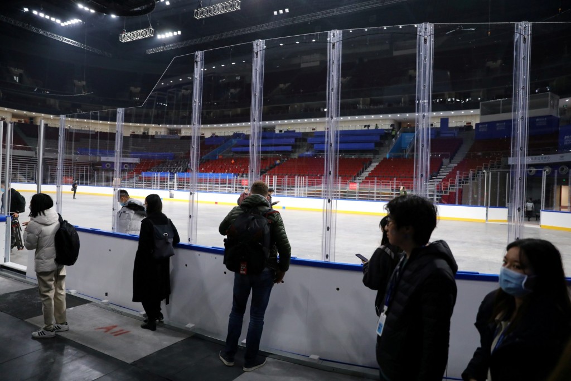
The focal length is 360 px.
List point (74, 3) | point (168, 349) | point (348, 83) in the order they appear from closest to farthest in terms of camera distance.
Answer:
1. point (168, 349)
2. point (348, 83)
3. point (74, 3)

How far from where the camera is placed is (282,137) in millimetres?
5398

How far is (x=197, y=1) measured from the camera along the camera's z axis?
14.5m

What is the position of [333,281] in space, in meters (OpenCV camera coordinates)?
(0.36, 0.69, 2.76)

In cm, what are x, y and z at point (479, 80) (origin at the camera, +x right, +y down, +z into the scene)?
(353, -200, 660)

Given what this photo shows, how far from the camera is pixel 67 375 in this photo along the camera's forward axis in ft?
7.86

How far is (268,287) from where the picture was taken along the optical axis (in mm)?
2547

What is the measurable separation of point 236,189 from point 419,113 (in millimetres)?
2548

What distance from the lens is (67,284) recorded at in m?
4.38

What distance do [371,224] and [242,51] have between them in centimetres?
438

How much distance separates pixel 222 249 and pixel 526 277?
247 cm

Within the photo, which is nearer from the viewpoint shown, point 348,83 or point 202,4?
point 348,83

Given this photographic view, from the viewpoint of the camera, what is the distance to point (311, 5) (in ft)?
46.6

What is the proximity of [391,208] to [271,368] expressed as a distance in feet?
5.95

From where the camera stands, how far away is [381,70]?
828 centimetres

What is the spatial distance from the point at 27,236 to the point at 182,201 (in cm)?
155

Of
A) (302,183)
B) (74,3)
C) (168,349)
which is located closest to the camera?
(168,349)

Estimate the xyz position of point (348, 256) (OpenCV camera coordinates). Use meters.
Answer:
(1.03, 1.09, 5.97)

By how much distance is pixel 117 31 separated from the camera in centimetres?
1825

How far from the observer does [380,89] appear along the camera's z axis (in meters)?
9.44

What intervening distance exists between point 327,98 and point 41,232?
271 cm

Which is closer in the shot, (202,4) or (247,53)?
(247,53)

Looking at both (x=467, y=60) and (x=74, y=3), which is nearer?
(x=467, y=60)
